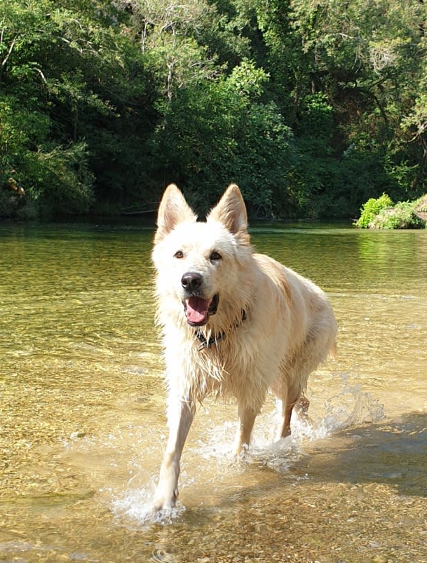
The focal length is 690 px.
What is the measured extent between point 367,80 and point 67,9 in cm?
2189

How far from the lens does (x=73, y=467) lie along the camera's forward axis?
4.12 meters

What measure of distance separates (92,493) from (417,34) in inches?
1903

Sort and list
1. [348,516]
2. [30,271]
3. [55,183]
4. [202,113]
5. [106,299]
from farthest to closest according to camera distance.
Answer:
[202,113] → [55,183] → [30,271] → [106,299] → [348,516]

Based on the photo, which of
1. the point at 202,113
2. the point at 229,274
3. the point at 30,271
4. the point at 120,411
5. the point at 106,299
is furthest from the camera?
the point at 202,113

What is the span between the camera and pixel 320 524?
337 centimetres

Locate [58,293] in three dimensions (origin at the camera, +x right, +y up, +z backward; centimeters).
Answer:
(-233, -18, -1039)

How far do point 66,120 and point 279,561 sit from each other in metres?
33.8

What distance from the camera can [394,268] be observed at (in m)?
14.8

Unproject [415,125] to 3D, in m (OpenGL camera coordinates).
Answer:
(13.69, 10.59, -46.57)

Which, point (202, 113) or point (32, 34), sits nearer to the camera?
point (32, 34)

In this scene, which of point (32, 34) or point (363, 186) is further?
point (363, 186)

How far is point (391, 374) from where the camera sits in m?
6.35

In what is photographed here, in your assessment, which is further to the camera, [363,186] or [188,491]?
[363,186]

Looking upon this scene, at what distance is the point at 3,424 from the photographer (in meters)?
4.79

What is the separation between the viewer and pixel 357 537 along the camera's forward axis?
3199 mm

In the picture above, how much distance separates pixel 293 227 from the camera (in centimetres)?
3050

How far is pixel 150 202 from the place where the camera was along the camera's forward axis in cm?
3763

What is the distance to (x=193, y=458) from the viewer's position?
4480mm

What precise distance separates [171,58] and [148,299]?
2850cm

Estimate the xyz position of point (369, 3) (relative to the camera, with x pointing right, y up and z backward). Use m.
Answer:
(9.94, 17.76, -44.10)

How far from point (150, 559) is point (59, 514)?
677 mm

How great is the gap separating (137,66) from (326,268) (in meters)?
24.5
